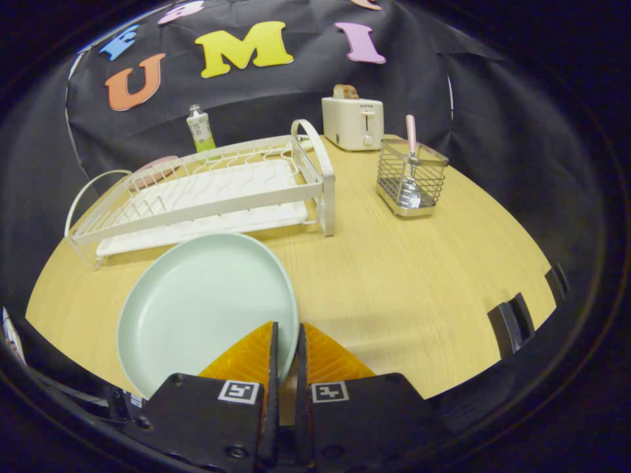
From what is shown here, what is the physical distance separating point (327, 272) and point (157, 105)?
90.6 cm

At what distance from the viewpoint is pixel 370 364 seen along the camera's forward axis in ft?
0.47

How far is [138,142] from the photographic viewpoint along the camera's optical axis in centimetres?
54.9

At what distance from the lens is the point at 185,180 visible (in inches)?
15.95

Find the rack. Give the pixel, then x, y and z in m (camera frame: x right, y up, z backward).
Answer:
[205, 190], at (-0.206, 0.102, -0.355)

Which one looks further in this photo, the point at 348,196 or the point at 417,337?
the point at 348,196

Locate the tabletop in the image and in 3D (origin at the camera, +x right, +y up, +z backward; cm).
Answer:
[409,282], at (10.3, -5.5, -20.9)

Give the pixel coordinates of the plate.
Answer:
[205, 309]

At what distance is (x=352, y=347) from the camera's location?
0.16 m

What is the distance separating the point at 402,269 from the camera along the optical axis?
0.22 meters

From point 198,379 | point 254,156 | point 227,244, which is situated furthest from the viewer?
point 254,156

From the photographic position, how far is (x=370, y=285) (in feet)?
0.69

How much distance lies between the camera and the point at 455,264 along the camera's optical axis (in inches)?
8.77

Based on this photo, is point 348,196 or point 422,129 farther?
point 422,129

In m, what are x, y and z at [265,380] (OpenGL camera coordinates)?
(-0.020, -0.075, -0.072)

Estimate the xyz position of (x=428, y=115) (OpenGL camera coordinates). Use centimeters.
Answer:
(52.9, 61.8, -68.5)

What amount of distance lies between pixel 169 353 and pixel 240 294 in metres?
0.10

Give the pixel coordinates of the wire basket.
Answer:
[412,177]

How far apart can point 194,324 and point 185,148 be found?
802 mm

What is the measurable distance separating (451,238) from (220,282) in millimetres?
300

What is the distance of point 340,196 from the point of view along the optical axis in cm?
34.7
